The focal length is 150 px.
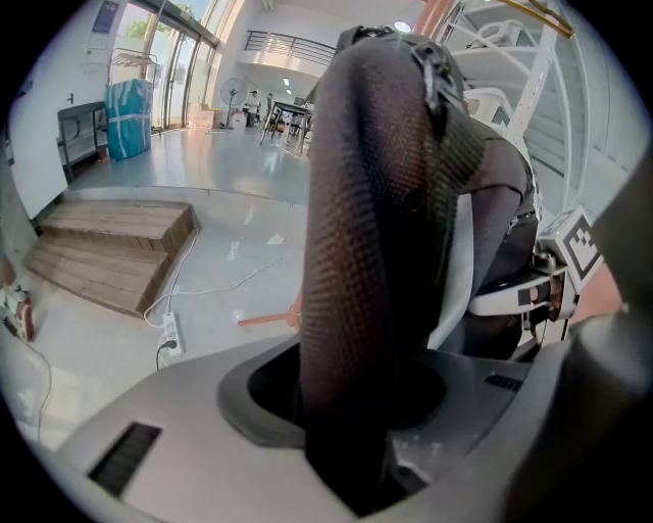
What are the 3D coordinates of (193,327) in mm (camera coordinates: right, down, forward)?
(-602, 298, 514)

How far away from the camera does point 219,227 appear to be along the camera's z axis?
0.92 metres

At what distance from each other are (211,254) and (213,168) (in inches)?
33.21

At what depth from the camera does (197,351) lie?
0.46m

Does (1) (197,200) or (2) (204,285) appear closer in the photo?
(2) (204,285)

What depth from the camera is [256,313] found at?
2.218ft

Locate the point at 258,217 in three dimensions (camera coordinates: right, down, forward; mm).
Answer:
(-469, -284, 942)

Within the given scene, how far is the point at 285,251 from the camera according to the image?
1009 mm

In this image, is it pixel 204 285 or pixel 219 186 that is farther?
pixel 219 186

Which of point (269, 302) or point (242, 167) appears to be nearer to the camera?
point (269, 302)

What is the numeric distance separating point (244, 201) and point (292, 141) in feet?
9.21

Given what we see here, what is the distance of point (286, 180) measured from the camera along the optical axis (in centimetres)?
120.6

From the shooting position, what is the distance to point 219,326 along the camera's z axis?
0.57 m

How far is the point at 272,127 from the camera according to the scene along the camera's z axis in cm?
288.7

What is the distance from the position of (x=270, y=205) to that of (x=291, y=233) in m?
0.24

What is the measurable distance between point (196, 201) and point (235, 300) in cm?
69.5

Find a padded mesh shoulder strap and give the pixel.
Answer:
(367,234)

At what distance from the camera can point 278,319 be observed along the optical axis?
0.69m
